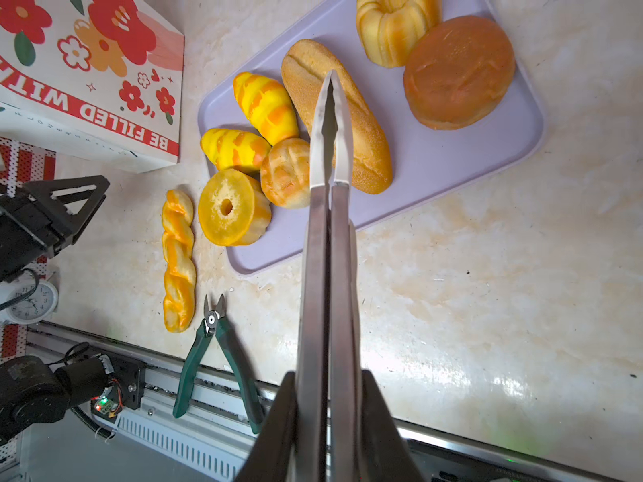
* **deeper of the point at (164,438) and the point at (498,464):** the point at (164,438)
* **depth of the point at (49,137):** 34.5 cm
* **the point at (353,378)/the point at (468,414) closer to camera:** the point at (353,378)
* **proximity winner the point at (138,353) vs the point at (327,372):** the point at (327,372)
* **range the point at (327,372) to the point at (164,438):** 48.6 cm
